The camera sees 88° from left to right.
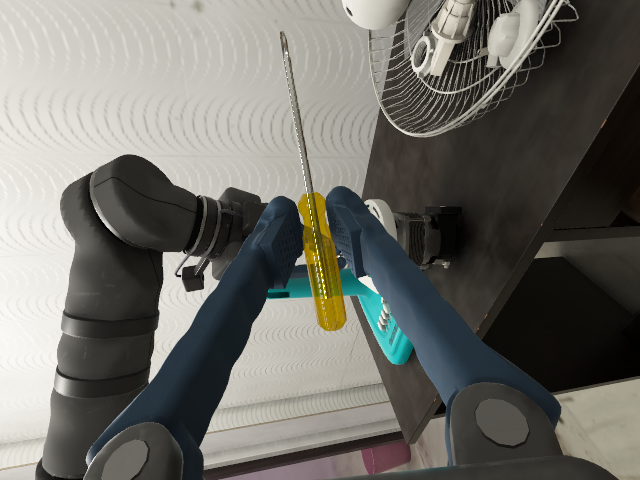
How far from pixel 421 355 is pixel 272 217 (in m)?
0.09

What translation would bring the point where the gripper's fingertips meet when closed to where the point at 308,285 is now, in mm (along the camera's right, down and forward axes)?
(-20, 100, 469)

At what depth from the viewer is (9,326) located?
1048mm

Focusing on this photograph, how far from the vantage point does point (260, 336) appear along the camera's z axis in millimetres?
1375

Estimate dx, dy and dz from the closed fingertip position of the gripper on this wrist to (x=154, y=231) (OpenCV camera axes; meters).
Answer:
(-0.138, 0.004, 0.105)

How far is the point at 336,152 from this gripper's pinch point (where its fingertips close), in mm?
731

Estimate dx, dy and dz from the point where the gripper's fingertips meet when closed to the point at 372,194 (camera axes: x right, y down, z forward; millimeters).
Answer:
(121, -91, 568)

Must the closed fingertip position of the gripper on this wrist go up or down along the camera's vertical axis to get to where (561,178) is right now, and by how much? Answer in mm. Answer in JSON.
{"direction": "up", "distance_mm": 46}

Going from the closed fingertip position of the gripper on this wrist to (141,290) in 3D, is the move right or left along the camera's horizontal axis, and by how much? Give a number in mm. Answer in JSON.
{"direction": "left", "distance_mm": 152}

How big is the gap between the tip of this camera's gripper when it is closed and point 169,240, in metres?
0.18

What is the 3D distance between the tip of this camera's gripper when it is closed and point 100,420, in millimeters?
259

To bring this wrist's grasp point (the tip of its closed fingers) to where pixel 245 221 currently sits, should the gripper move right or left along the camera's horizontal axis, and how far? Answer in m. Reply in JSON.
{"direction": "left", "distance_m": 0.073}

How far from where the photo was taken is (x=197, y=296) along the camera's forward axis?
1.13m

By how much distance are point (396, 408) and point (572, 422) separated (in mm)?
847

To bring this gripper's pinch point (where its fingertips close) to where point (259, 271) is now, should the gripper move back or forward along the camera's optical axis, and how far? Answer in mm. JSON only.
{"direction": "back", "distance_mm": 41}

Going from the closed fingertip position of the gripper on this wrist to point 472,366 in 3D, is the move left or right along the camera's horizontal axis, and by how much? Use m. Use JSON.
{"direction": "right", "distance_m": 0.038}

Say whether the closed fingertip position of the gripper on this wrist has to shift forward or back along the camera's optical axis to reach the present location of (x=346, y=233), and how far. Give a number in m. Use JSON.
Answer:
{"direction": "back", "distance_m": 0.035}

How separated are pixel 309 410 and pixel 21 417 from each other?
1288 millimetres

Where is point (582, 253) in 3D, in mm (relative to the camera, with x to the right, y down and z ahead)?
(826, 42, 1043)

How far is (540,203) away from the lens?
0.33 metres
